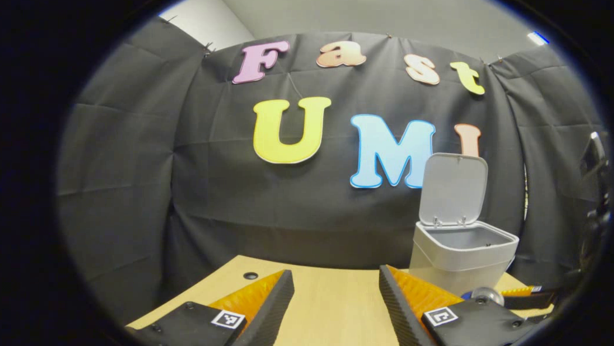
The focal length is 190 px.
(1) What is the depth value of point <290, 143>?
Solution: The z-distance from the camera to point <290, 143> is 76.4 centimeters.
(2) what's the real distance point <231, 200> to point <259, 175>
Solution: The direct distance between point <231, 200> and point <259, 175> works out to 18.6 centimeters.
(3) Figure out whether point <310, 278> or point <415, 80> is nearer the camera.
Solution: For point <415, 80> versus point <310, 278>, closer to the camera is point <310, 278>.
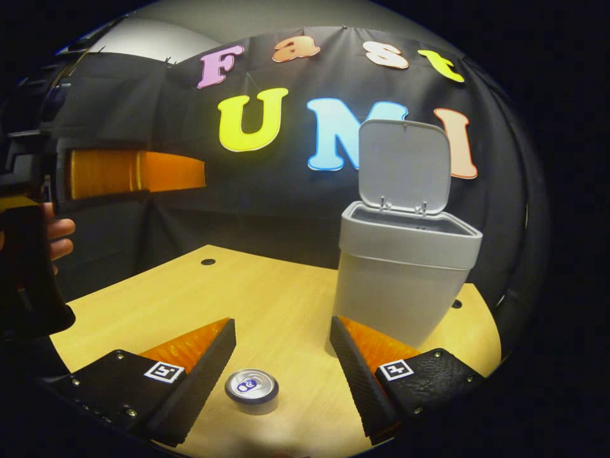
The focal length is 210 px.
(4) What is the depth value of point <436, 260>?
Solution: The z-distance from the camera to point <436, 260> is 19.8 centimeters.
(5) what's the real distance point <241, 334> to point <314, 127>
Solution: The direct distance between point <241, 334> and point <314, 127> works out to 68.6 centimeters.
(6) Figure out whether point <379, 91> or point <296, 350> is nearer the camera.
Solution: For point <296, 350> versus point <379, 91>, closer to the camera is point <296, 350>.
